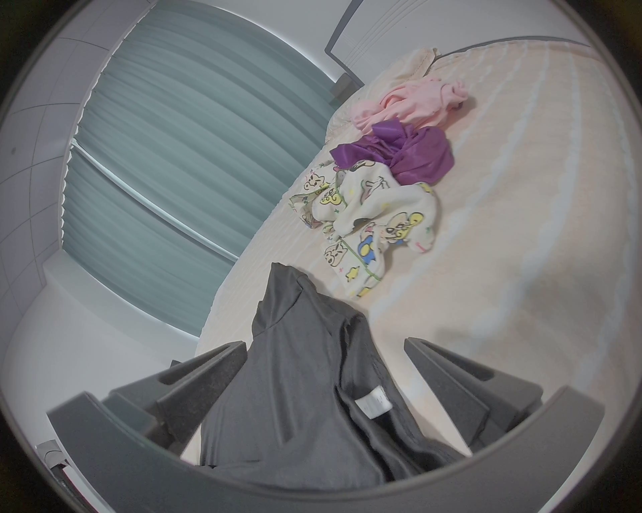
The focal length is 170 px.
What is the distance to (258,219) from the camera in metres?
1.49

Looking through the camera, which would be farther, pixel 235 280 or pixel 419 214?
pixel 235 280

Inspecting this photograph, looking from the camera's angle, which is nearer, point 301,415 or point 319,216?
point 301,415

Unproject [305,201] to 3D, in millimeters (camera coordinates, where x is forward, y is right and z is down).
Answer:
(310, -27, -102)

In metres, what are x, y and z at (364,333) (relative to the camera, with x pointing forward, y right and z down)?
(0.155, 0.042, 0.074)

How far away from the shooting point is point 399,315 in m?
0.14

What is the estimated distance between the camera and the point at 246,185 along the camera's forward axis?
132.6 centimetres

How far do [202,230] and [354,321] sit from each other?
1709 millimetres

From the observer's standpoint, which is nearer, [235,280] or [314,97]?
[235,280]

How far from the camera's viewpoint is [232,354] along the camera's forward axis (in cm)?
7.5

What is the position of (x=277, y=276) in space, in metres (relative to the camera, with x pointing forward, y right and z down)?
(0.334, -0.085, 0.038)

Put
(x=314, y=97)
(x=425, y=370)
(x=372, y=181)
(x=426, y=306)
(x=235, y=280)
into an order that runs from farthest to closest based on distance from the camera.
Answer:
(x=314, y=97), (x=235, y=280), (x=372, y=181), (x=426, y=306), (x=425, y=370)

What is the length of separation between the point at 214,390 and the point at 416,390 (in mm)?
130

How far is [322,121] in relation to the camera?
3.990 feet

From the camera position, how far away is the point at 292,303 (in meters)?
0.28

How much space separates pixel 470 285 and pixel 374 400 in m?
0.12

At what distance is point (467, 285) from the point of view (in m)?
0.11

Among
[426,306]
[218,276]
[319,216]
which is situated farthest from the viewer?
[218,276]

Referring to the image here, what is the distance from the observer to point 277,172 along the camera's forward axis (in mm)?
1335

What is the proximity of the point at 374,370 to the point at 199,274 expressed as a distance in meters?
1.99

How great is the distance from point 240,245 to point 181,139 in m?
1.08

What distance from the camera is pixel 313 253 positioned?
1.079 ft

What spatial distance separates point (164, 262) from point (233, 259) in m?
0.78
